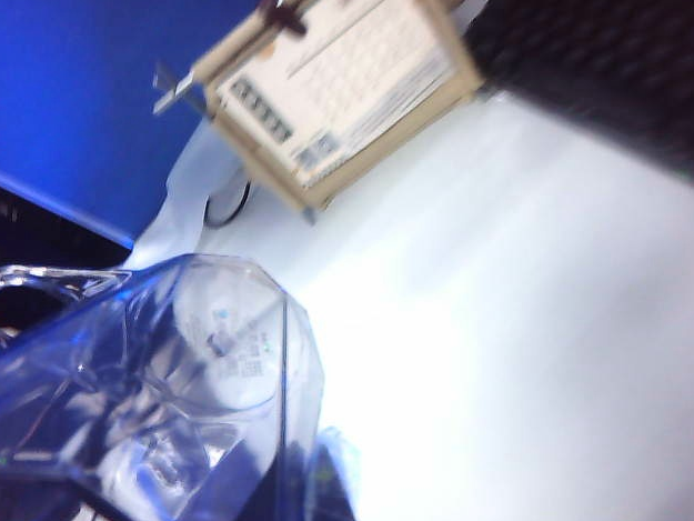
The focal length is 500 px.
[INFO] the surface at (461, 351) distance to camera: 34.5 centimetres
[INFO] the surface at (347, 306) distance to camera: 41.2 centimetres
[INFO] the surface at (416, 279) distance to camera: 38.6 centimetres
